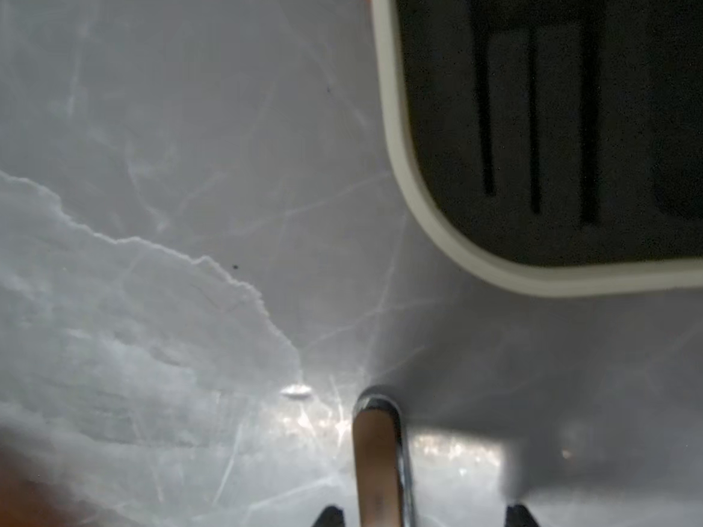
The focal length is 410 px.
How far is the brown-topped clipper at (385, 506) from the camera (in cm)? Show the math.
True size ≈ 1.5 cm
Opposite edges: (358, 508), (414, 504)
Size in pixels = sqrt((414 - 358)^2 + (508 - 504)^2) = 56 px
Distance = focal length * true size / size in pixels = 410 * 1.5 / 56 = 11.0 cm
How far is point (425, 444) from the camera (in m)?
0.102
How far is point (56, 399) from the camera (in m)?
0.114
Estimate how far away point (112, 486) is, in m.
0.121
